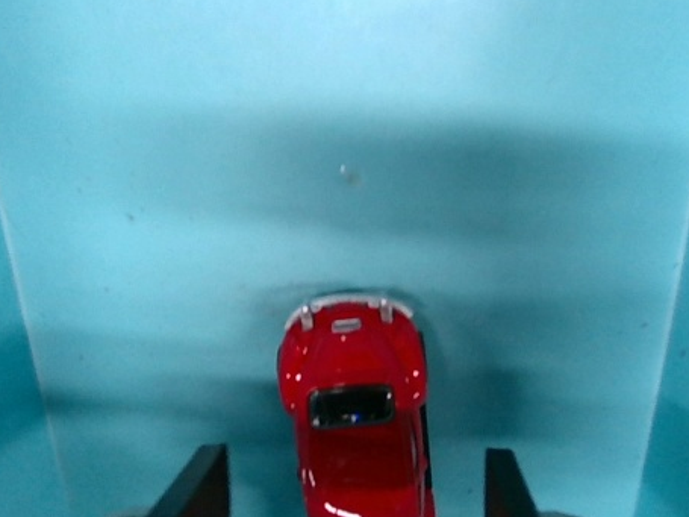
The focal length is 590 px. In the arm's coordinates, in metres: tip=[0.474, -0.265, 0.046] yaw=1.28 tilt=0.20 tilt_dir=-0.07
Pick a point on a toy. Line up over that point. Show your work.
Toy: at (359, 449)
Spot straight below the gripper: (360, 446)
Offset right in the image ≈ -0.001 m
Offset up in the image ≈ -0.001 m
Image right, in the arm's axes = (cos(yaw), sin(yaw)) = (cos(1.28), sin(1.28)) = (0.287, 0.958)
Image up, in the arm's axes = (-sin(yaw), cos(yaw)) = (-0.958, 0.287)
Move = offset right × image right + offset up × image up = -0.001 × (0.287, 0.958) + (-0.001) × (-0.958, 0.287) = (0.001, -0.001) m
Goal = tip + move = (0.474, -0.265) + (0.001, -0.001) = (0.475, -0.266) m
Distance to move = √(0.001² + (-0.001)²) = 0.001 m
Lined up already (within 0.02 m)? 0.001 < 0.02, so yes
